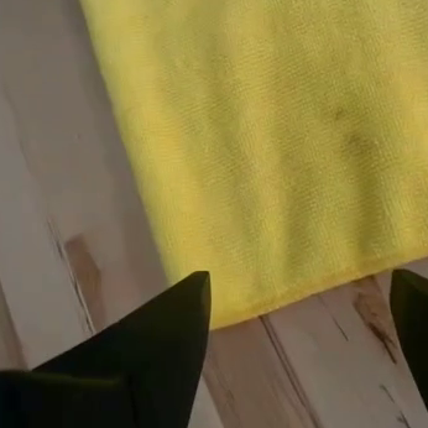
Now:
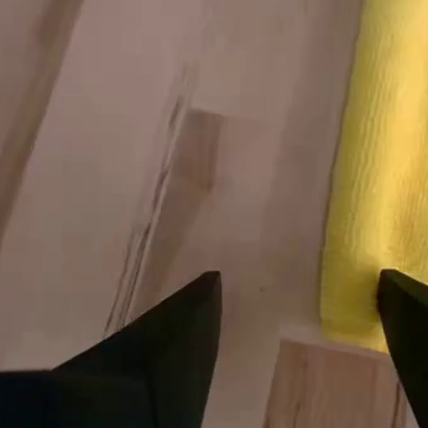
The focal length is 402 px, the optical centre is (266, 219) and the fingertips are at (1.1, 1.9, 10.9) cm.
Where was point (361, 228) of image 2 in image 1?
[177, 252]
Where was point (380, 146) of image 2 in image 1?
[159, 201]
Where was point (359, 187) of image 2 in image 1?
[162, 229]
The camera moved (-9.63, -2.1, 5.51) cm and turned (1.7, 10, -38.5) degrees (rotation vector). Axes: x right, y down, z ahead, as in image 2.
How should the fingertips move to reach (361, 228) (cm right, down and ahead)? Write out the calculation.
Same point in image 1: (177, 252)
Lens distortion: small
Without the rotation = (177, 252) rotated by (-1.7, -10, 38.5) degrees = (100, 175)
Shift in x = 100 - 361 = -261 px
Pixels from centre = 100 - 266 = -166 px
Depth = (focal length * move right - pixels from centre * move ahead) / shift = (402 * (-9.63) - (-166) * 5.51) / (-261) = (-3871.26 - (-914.66)) / (-261) = -2956.6 / (-261) = 11.3 cm
Right of the camera = (x - centre x) * depth / focal length = (361 - 266) * 11.3 / 402 = 2.7 cm
Down from the camera = (y - centre y) * depth / focal length = (228 - 219) * 11.3 / 402 = 0.3 cm
Offset = (right, down, depth) - fingertips = (2.7, 0.3, 11.3) - (1.1, 1.9, 10.9) = (1.6, -1.6, 0.4) cm
If I closed now, would that point be between the fingertips? maybe
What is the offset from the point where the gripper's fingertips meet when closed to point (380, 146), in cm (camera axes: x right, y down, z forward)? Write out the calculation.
Same point in image 1: (159, 201)
Lens distortion: small
Without the rotation = (159, 201) rotated by (-1.7, -10, 38.5) degrees = (119, 122)
Shift in x = 119 - 380 = -261 px
Pixels from centre = 119 - 266 = -147 px
Depth = (focal length * move right - pixels from centre * move ahead) / shift = (402 * (-9.63) - (-147) * 5.51) / (-261) = (-3871.26 - (-809.97)) / (-261) = -3061.29 / (-261) = 11.7 cm
Right of the camera = (x - centre x) * depth / focal length = (380 - 266) * 11.7 / 402 = 3.3 cm
Down from the camera = (y - centre y) * depth / focal length = (146 - 219) * 11.7 / 402 = -2.1 cm
Offset = (right, down, depth) - fingertips = (3.3, -2.1, 11.7) - (1.1, 1.9, 10.9) = (2.2, -4.0, 0.8) cm
If I closed now, would that point be between the fingertips? no
